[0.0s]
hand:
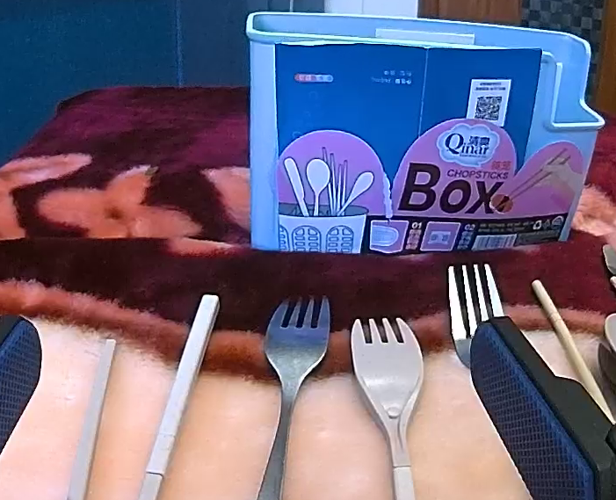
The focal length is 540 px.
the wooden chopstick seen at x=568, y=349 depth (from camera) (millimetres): 205
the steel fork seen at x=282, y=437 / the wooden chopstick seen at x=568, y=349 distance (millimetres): 121
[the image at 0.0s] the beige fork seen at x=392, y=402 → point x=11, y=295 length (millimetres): 171
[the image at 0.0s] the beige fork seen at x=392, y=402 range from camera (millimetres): 182
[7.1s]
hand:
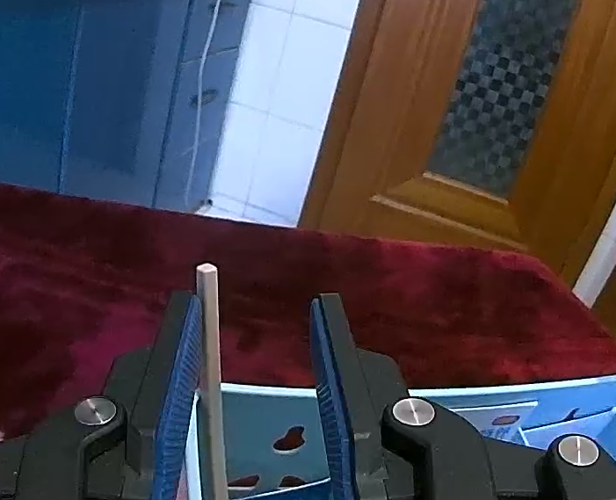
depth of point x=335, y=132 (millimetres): 1470
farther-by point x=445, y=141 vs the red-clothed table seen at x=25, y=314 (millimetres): 1138
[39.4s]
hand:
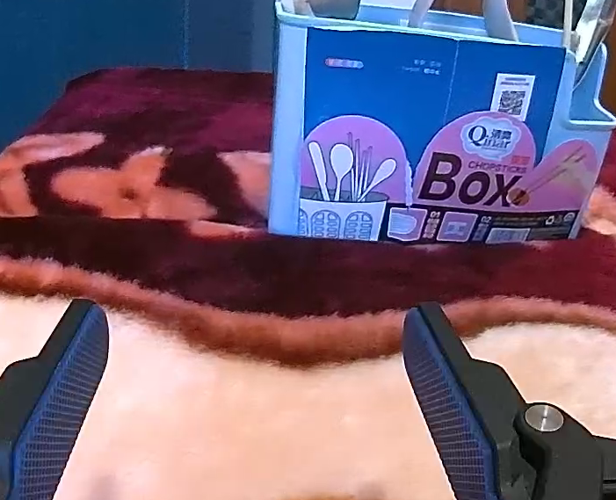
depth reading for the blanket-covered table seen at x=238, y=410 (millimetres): 175
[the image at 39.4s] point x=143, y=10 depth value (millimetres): 802
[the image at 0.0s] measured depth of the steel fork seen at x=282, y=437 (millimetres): 172
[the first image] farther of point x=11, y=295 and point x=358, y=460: point x=11, y=295
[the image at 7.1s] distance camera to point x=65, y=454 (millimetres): 70
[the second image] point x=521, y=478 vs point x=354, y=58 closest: point x=521, y=478
